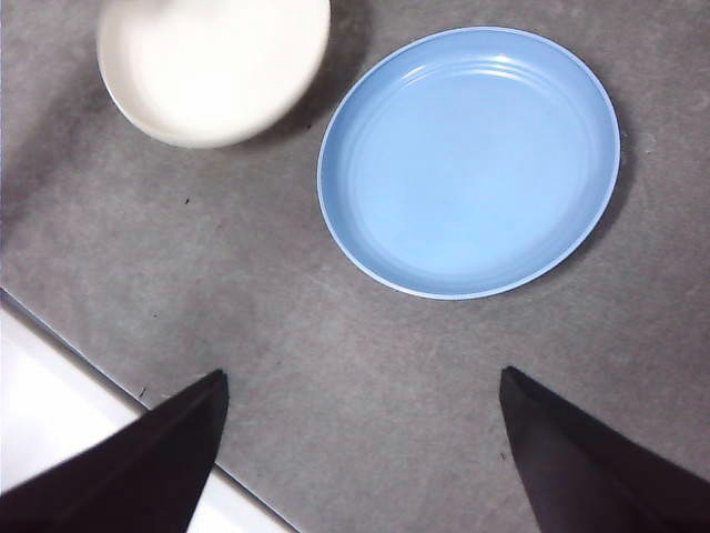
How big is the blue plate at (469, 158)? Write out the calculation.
Real size ≈ 19.7 cm
Opposite edges: (331, 231), (606, 94)
Apparent size = √((606 - 331)² + (231 - 94)²) = 307 px
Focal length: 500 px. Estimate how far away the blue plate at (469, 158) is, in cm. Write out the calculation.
Distance = focal length · real size / apparent size = 500 · 19.7 / 307 = 32.1 cm
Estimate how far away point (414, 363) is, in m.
0.331
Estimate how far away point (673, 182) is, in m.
0.314
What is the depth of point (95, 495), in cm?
7.2
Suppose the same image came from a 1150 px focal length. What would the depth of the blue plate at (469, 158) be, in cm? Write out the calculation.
Distance = focal length · real size / apparent size = 1150 · 19.7 / 307 = 73.8 cm
